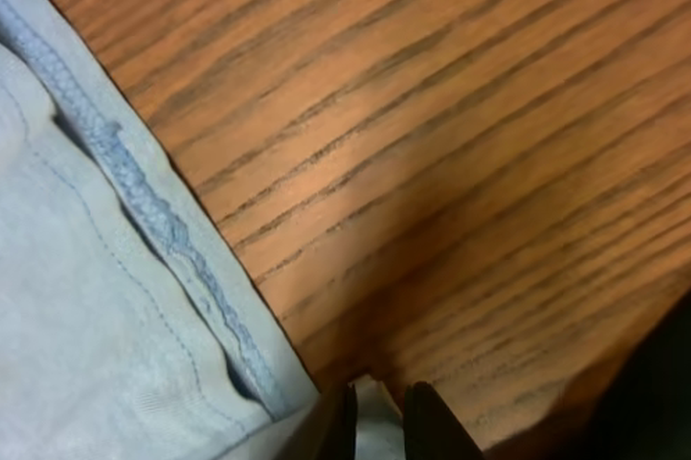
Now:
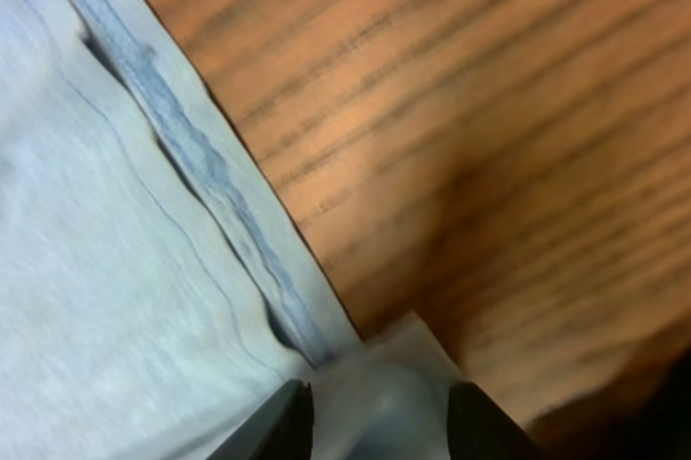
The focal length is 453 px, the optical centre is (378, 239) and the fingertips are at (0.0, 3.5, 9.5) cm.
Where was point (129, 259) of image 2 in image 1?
[94, 317]
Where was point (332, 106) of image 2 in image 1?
[285, 174]
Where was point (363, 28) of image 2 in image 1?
[310, 105]
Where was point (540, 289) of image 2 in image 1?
[476, 335]
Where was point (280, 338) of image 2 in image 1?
[240, 390]
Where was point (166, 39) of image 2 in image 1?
[131, 115]
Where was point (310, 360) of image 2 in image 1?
[270, 411]
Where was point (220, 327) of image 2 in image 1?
[182, 380]
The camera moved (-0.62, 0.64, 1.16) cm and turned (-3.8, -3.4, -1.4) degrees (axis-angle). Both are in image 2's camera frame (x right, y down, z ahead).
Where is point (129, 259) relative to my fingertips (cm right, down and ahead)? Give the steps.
In image 1: (94, 317)
Lens distortion: small
Corrected for the turn = (94, 317) rotated by (3.8, 3.4, 1.4) degrees = (131, 278)
Disparity in y = 278 - 259 = 19 px
Pixels from centre = 278 - 239 = 39 px
Depth = (focal length · move down - pixels from centre · move ahead) / disparity = (453 · 0.64 - 39 · 1.16) / 19 = (289.92 - 45.24) / 19 = 244.68 / 19 = 12.9 cm
Right of the camera = (x - centre x) · depth / focal length = (129 - 378) · 12.9 / 453 = -7.1 cm
Down from the camera = (y - centre y) · depth / focal length = (259 - 239) · 12.9 / 453 = 0.6 cm
Offset = (right, down, depth) - fingertips = (-7.1, 0.6, 12.9) - (0.0, 3.5, 9.5) = (-7.1, -2.9, 3.4) cm
Would the fingertips close on that exact spot? no
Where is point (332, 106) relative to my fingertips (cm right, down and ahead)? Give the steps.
In image 1: (285, 174)
Lens distortion: small
Corrected for the turn = (285, 174) rotated by (3.8, 3.4, 1.4) degrees = (314, 142)
Disparity in y = 142 - 106 = 36 px
Pixels from centre = 142 - 239 = -97 px
Depth = (focal length · move down - pixels from centre · move ahead) / disparity = (453 · 0.64 - (-97) · 1.16) / 36 = (289.92 - (-112.52)) / 36 = 402.44 / 36 = 11.2 cm
Right of the camera = (x - centre x) · depth / focal length = (332 - 378) · 11.2 / 453 = -1.1 cm
Down from the camera = (y - centre y) · depth / focal length = (106 - 239) · 11.2 / 453 = -3.3 cm
Offset = (right, down, depth) - fingertips = (-1.1, -3.3, 11.2) - (0.0, 3.5, 9.5) = (-1.1, -6.8, 1.7) cm
Would the fingertips close on that exact spot? no
